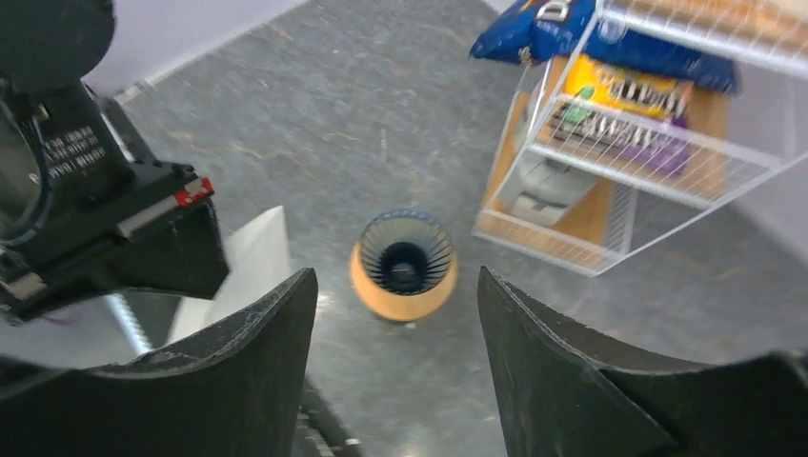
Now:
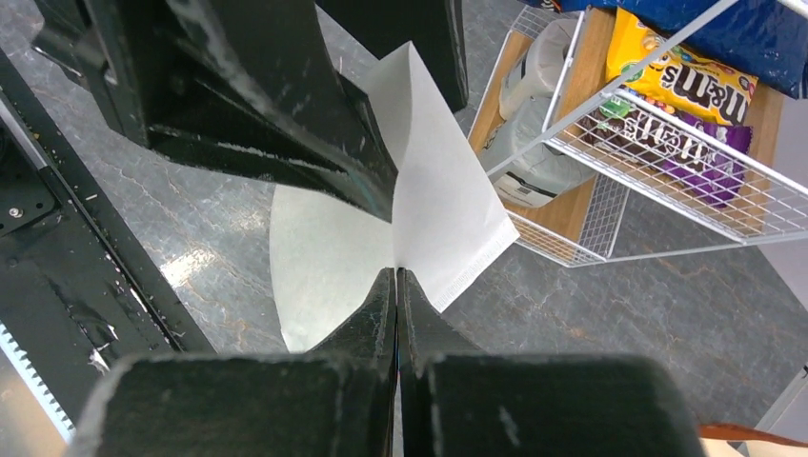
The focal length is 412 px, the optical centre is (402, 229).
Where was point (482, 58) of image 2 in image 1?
[496, 116]
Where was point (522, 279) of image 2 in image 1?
[553, 288]
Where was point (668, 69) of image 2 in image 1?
[613, 85]
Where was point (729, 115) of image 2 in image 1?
[670, 110]
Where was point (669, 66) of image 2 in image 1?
[614, 83]
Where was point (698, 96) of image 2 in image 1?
[641, 100]
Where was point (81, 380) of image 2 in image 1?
hidden
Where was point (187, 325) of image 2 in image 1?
hidden
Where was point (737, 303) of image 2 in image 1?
[782, 299]
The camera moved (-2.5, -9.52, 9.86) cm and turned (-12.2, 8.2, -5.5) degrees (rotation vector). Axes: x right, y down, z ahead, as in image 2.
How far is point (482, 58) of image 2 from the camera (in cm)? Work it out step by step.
Match in image 1: (496, 116)
Lens distortion: small
Corrected for the turn = (496, 116) rotated by (12.2, -8.2, 5.5) degrees = (456, 26)
Shift in y = 26 - 58 = -32 px
Pixels from centre = 26 - 229 = -203 px
Depth = (focal length × move down - pixels from centre × move ahead) / shift = (412 × (-9.52) - (-203) × 9.86) / (-32) = (-3922.24 - (-2001.58)) / (-32) = -1920.66 / (-32) = 60.0 cm
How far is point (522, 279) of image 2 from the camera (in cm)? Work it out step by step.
Match in image 1: (553, 288)
Lens distortion: small
Corrected for the turn = (553, 288) rotated by (12.2, -8.2, 5.5) degrees = (486, 210)
Shift in y = 210 - 279 = -69 px
Pixels from centre = 210 - 229 = -19 px
Depth = (focal length × move down - pixels from centre × move ahead) / shift = (412 × (-9.52) - (-19) × 9.86) / (-69) = (-3922.24 - (-187.34)) / (-69) = -3734.9 / (-69) = 54.1 cm
